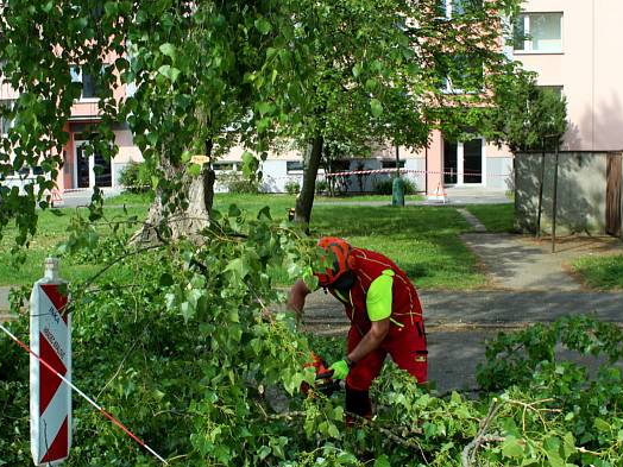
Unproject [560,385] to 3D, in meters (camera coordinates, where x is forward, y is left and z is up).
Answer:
(4.78, -1.22, -0.74)

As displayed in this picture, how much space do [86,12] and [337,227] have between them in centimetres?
1818

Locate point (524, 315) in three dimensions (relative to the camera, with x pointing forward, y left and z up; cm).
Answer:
(1164, -254, -98)

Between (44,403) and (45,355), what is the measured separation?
221 millimetres

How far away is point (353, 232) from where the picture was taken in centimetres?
2121

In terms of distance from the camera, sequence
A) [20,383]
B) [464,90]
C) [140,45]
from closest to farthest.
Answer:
[140,45] → [20,383] → [464,90]

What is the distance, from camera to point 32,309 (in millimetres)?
4285

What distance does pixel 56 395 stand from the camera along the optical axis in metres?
4.45

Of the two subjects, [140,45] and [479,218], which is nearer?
[140,45]

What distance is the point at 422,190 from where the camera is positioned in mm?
40308

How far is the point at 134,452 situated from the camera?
4.31m

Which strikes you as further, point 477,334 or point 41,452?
point 477,334

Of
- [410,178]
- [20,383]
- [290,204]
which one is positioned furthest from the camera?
[410,178]

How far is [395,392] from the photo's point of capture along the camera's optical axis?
4238 mm

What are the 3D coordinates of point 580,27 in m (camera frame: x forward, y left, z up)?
(40.95, -11.21, 8.58)

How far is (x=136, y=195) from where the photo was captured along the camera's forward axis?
198 inches

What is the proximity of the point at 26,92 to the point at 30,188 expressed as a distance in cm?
53

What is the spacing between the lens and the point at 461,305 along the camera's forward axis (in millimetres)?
12246

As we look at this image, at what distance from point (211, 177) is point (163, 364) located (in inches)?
340

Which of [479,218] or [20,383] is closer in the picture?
[20,383]

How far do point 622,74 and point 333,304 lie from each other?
105ft

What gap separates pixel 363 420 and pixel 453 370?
4.75 meters

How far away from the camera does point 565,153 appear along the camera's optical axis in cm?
2034
